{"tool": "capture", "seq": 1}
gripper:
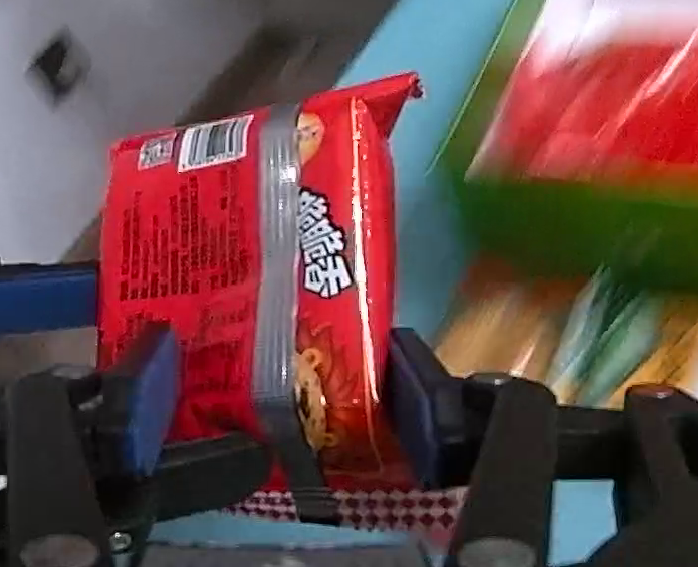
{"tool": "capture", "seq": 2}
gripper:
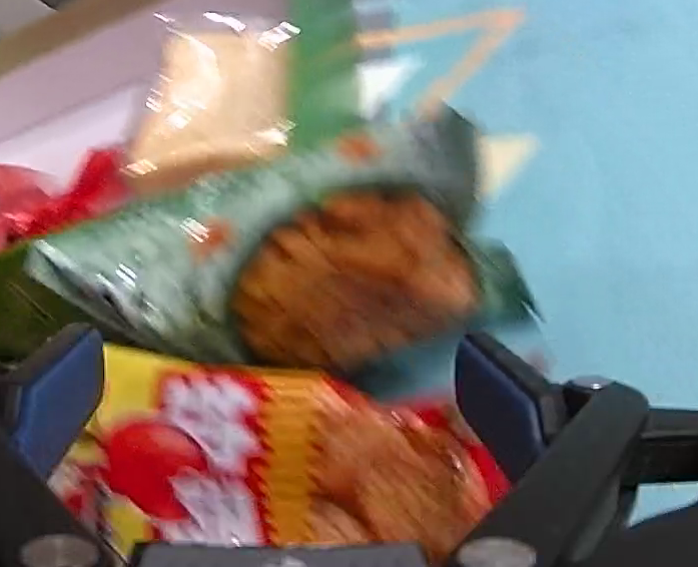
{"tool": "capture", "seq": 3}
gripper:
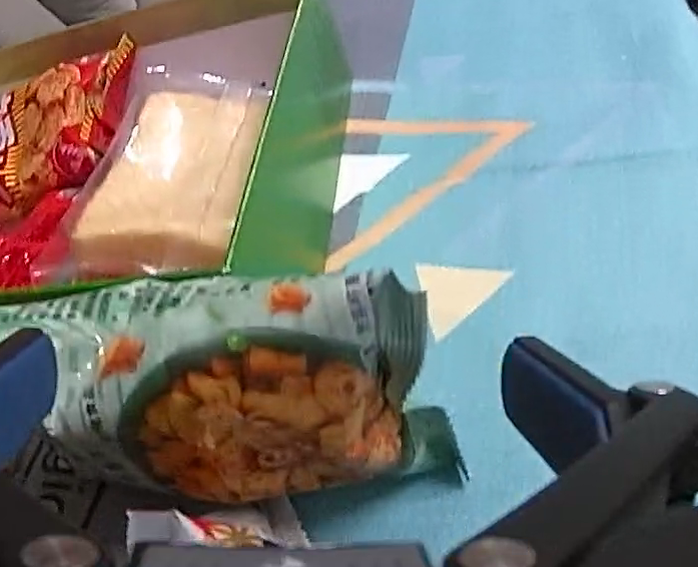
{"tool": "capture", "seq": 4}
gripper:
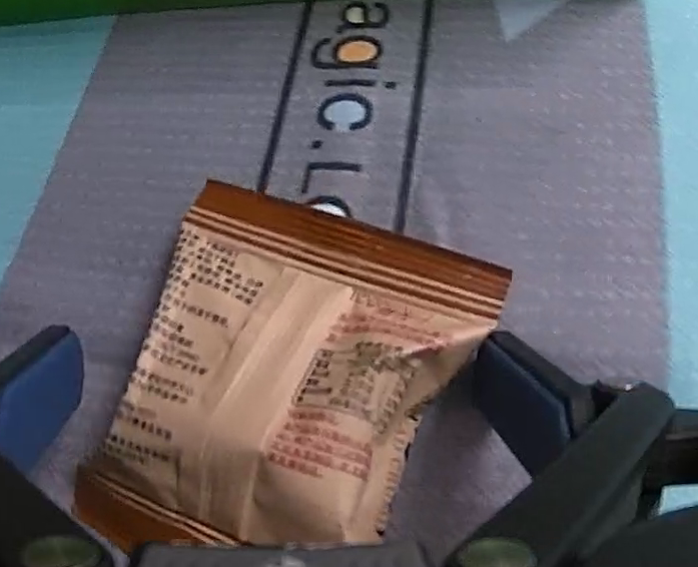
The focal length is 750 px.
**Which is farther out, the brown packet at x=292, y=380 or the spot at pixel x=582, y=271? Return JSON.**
{"result": "spot at pixel x=582, y=271"}

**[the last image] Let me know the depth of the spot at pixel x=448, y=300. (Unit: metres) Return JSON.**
{"result_m": 0.142}

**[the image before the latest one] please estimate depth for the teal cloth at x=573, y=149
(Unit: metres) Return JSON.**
{"result_m": 0.294}

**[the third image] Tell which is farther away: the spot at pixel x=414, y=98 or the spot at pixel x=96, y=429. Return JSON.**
{"result": "spot at pixel x=414, y=98"}

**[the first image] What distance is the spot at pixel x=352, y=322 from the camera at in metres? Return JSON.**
{"result_m": 0.127}

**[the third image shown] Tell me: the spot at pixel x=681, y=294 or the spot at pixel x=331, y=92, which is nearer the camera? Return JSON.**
{"result": "spot at pixel x=681, y=294"}

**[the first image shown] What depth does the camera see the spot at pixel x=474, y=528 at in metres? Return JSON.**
{"result_m": 0.066}

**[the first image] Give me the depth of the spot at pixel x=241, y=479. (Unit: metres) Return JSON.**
{"result_m": 0.127}

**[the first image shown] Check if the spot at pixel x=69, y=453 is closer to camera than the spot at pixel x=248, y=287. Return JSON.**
{"result": true}

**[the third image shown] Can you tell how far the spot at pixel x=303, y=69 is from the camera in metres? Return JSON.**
{"result_m": 0.294}

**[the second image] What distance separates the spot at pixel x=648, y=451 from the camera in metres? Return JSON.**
{"result_m": 0.092}

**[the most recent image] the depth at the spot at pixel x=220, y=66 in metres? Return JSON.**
{"result_m": 0.206}

